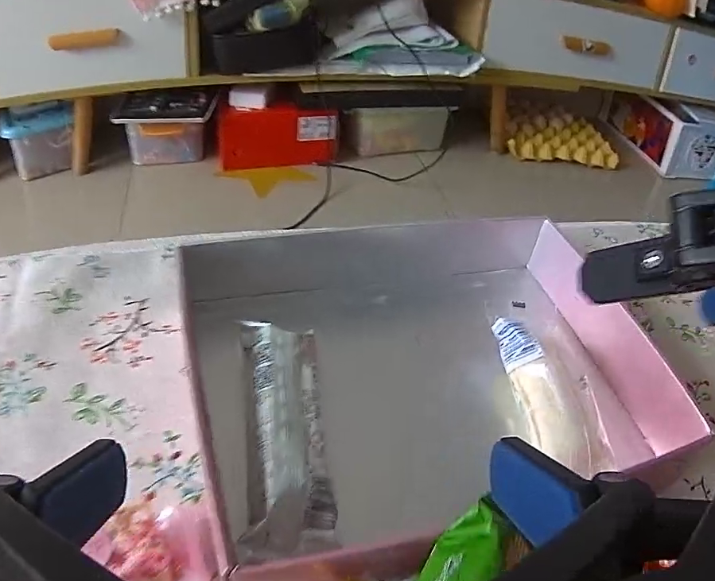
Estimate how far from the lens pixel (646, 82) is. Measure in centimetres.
Estimated at 118.3 cm.
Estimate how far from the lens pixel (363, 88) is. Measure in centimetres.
Estimated at 107.0 cm.
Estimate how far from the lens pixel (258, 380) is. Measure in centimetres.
Estimated at 27.7 cm.
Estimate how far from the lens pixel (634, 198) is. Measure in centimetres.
Estimated at 122.0 cm.
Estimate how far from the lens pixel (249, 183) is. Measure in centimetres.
Estimated at 107.8 cm.
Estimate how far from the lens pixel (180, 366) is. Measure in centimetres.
Estimated at 31.4 cm.
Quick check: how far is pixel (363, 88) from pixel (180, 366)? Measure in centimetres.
roughly 87.2 cm
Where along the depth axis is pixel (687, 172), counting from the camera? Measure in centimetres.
132.6 cm or so.
